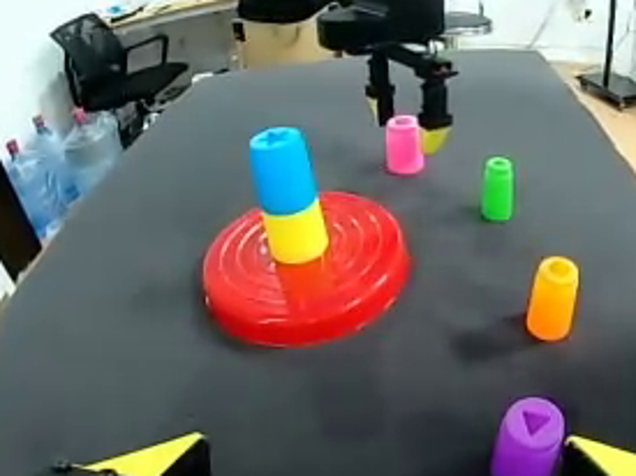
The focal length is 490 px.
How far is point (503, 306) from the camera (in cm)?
35.8
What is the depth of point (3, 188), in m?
1.517
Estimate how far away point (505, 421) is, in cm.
22.5
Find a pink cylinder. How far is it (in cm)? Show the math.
Position in the image: (405, 144)
Opposite edges: (402, 116), (406, 173)
Size in pixels = sqrt((406 - 402)^2 + (173 - 116)^2) = 57 px
True size: about 6.2 cm
Distance from the camera = focal length * true size / size in pixels = 490 * 6.2 / 57 = 53.3 cm
